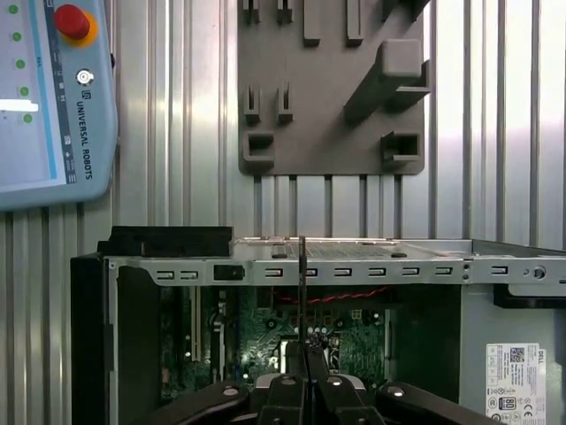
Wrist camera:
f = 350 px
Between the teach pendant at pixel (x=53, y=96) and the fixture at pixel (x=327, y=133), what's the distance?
29 cm
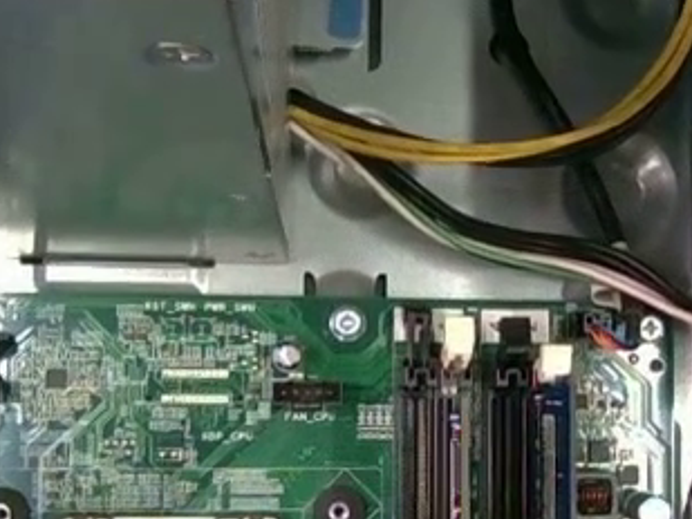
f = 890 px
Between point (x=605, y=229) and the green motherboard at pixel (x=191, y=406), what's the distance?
11 cm
